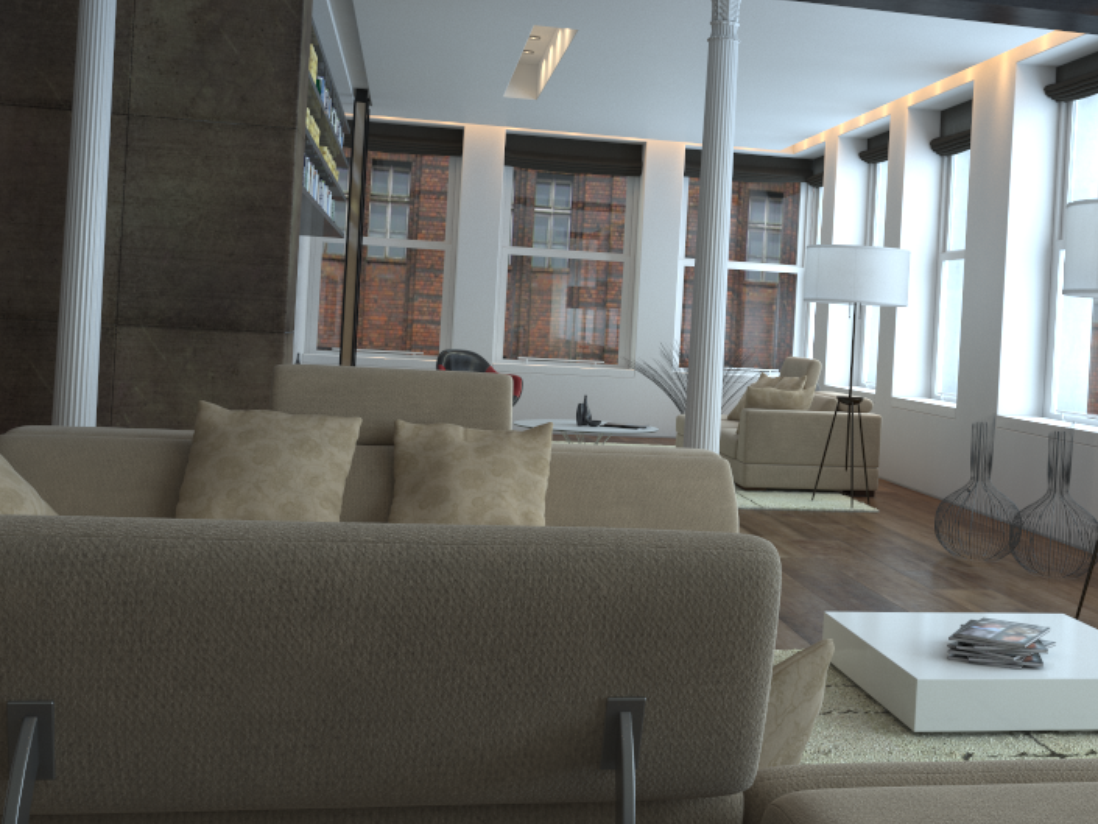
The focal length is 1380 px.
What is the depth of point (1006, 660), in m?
4.235
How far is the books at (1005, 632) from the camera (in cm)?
424.0
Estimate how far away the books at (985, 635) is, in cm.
425.0
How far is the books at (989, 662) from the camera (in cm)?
424.9
